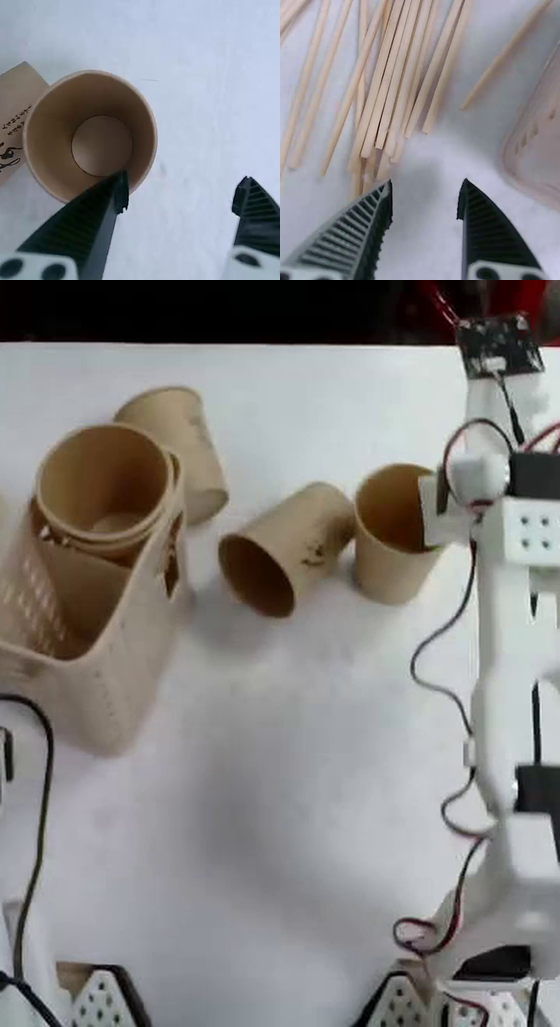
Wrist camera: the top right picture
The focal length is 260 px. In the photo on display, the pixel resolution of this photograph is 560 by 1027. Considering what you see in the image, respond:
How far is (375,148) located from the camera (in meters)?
0.172

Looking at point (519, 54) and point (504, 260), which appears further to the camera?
point (519, 54)

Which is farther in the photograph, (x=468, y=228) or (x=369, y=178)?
(x=369, y=178)

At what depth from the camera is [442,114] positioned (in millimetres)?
166

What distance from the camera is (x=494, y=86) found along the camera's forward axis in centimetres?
16.1

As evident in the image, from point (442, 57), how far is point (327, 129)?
0.306 feet

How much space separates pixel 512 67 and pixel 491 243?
10.7 cm

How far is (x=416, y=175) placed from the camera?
0.541 ft

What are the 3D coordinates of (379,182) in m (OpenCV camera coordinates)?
(-0.026, 0.027, 0.169)

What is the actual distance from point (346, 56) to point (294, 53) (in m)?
0.044

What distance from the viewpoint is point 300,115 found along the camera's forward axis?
0.623 feet

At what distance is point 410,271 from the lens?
15.8 cm

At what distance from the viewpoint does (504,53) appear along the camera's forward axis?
0.163 meters

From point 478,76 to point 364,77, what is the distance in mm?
76

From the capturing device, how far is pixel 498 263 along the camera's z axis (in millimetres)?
87

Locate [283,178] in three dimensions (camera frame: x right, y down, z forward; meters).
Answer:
(-0.098, 0.028, 0.186)

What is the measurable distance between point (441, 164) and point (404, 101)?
4.7 cm

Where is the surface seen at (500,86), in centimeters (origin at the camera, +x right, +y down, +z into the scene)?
(4.8, -3.2, 16.0)

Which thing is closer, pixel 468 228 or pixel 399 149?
pixel 468 228

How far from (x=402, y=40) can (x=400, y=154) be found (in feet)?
0.252

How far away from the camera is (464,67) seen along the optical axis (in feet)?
0.551
